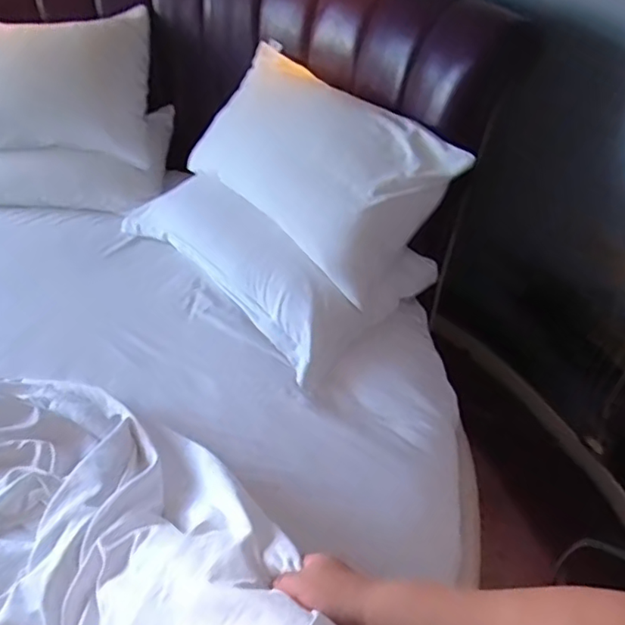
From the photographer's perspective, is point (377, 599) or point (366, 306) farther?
point (366, 306)

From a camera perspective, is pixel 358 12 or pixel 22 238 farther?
pixel 22 238

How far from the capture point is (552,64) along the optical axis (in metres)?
1.176

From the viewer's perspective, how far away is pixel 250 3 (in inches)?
58.15

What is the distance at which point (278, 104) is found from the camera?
1.397 metres

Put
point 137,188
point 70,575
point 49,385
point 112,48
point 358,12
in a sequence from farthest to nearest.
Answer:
point 137,188 → point 112,48 → point 358,12 → point 49,385 → point 70,575

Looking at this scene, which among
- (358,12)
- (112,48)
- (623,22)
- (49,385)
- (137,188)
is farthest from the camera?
(137,188)

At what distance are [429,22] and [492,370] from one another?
3.934 feet

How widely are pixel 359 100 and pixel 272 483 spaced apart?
0.883 m

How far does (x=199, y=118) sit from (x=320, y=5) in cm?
57.2

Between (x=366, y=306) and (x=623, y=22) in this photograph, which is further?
(x=366, y=306)

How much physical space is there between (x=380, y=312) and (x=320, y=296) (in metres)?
0.162

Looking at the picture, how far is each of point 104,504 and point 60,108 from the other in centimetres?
116.8

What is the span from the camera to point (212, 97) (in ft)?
5.667

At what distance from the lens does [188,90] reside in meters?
1.739

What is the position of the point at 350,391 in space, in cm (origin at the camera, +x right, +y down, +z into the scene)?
(8.4, 17.4, 123.6)

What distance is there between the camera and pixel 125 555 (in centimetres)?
79.4

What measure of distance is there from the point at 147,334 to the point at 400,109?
0.811 m

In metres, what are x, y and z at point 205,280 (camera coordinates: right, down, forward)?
(-0.278, -0.084, 1.460)

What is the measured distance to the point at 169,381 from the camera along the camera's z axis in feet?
4.115

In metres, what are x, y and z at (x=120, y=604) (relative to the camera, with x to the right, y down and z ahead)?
(-0.249, 0.378, 0.729)

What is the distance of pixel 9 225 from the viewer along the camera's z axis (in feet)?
5.481

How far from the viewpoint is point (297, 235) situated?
4.333 ft
